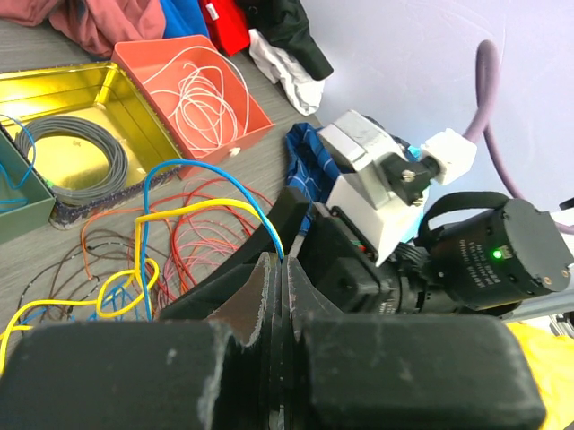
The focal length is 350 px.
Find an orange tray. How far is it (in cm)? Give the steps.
Pixel: (142, 58)
Opposite edges: (154, 40), (237, 151)
Size in pixels = √((237 - 154)² + (151 - 40)²) = 139 px
Physical size ≈ 20.3 cm
Distance = focal length · physical size / size in pixels = 350 · 20.3 / 139 = 51.1 cm
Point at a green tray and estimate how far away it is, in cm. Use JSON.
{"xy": [19, 221], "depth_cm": 33.2}
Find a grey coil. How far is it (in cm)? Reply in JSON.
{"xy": [70, 125], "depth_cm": 42.9}
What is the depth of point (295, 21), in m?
0.655
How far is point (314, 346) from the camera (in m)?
0.033
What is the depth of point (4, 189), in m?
0.367
